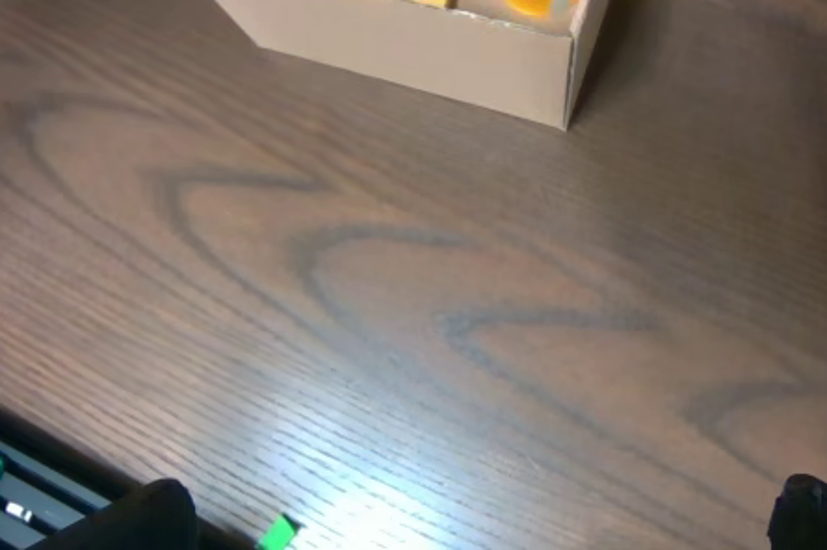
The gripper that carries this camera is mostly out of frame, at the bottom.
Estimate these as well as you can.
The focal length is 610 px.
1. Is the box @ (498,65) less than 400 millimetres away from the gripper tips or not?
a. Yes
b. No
a.
